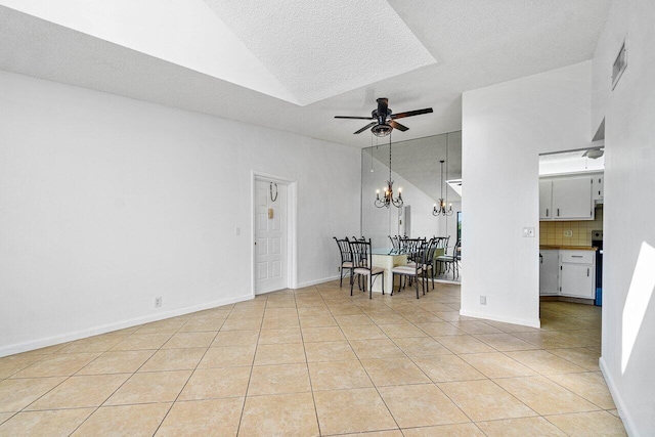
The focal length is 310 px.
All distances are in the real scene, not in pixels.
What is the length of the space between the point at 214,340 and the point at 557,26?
4.23 meters

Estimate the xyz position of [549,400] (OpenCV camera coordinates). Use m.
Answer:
(1.47, 1.21, 2.04)

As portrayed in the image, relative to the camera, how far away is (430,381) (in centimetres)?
228

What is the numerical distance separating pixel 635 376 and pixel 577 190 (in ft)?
12.8

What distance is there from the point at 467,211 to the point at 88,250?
4.38 m

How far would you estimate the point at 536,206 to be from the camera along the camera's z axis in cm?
338

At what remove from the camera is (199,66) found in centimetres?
312

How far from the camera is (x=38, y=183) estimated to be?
120 inches

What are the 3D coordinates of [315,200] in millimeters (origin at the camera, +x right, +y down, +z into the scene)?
(-229, -358, 5949)

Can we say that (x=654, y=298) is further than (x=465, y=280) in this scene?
No

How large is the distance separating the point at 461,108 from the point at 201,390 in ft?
14.8

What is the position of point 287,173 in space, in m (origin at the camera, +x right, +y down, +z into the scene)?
(-0.72, -0.80, 5.41)

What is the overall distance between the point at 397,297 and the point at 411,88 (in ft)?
10.1

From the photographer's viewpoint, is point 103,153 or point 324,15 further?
point 103,153

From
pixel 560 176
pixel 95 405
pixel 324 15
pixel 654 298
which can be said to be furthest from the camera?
pixel 560 176

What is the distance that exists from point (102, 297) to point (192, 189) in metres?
1.63

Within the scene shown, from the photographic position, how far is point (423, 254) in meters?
5.31

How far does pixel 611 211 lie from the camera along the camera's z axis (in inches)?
86.3

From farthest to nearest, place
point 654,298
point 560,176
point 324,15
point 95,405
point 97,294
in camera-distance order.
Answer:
point 560,176
point 97,294
point 324,15
point 95,405
point 654,298

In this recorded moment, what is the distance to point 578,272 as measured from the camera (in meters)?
4.53

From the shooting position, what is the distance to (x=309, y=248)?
5.82m

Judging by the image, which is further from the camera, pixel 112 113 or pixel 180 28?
pixel 112 113

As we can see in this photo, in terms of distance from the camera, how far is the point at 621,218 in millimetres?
1938
